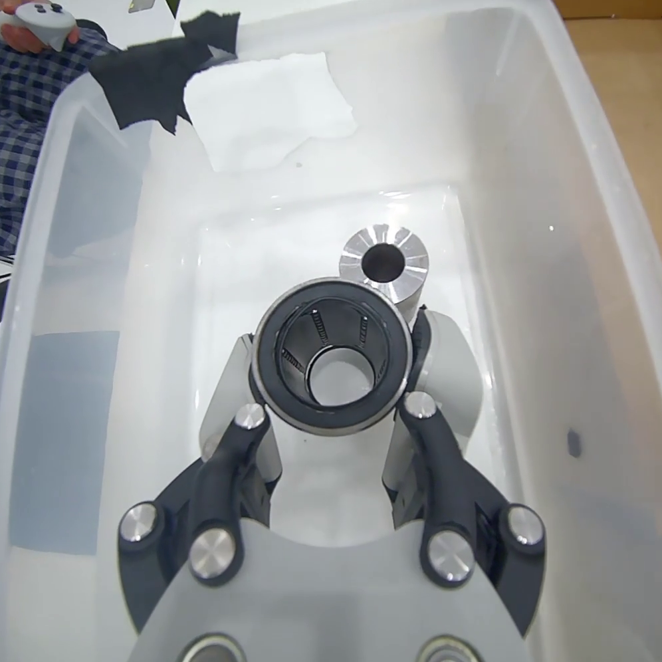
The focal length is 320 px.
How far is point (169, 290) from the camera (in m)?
0.197
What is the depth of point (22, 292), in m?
0.102
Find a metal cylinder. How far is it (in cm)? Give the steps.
Location: (381, 256)
Edge pixels: (351, 237), (422, 285)
Apparent span = sqrt((422 - 351)^2 + (285 - 237)^2) = 86 px
True span: about 3.8 cm
Distance = focal length * true span / apparent span = 320 * 3.8 / 86 = 14.1 cm
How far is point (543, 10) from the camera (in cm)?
9.8
